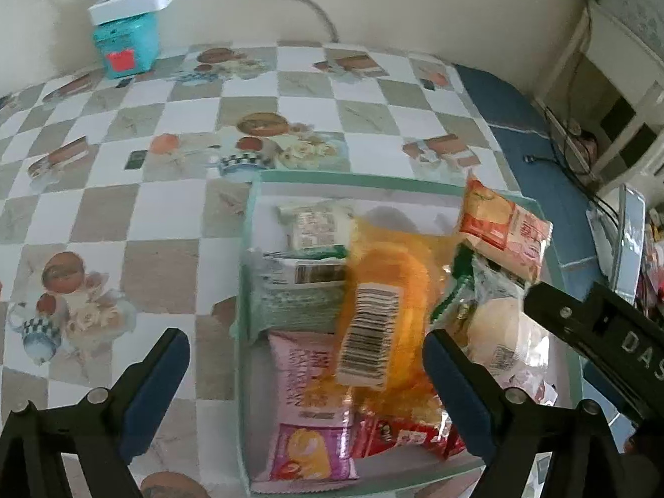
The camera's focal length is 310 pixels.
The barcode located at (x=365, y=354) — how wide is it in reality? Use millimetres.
21
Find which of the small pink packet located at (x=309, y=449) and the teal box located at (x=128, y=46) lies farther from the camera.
teal box
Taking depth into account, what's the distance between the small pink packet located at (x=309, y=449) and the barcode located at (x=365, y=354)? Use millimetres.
69
